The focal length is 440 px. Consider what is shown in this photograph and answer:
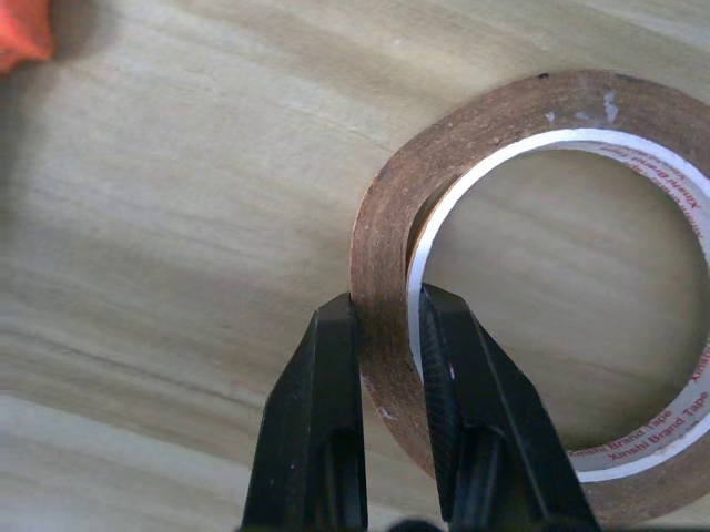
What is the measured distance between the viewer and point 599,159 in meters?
0.110

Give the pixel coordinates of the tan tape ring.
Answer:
[388, 223]

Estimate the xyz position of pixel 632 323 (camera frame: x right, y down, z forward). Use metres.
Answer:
(0.076, 0.015, 0.117)

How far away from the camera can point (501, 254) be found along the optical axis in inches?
4.41

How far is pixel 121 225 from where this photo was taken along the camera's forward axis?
11.1cm

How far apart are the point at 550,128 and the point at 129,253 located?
0.108 meters

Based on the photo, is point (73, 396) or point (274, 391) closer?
point (274, 391)

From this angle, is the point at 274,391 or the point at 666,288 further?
the point at 666,288

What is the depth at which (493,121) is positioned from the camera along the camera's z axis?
10.4cm

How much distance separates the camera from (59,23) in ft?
0.341

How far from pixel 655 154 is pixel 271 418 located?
0.094 m

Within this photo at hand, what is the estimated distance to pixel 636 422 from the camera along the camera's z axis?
0.119 metres

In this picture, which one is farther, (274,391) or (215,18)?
(215,18)

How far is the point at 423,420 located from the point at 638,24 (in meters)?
0.111

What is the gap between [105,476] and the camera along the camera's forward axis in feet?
0.394

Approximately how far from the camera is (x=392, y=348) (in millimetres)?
97

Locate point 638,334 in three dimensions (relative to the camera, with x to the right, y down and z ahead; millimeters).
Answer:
(78, 18, 118)

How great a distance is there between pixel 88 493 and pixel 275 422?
0.091 metres
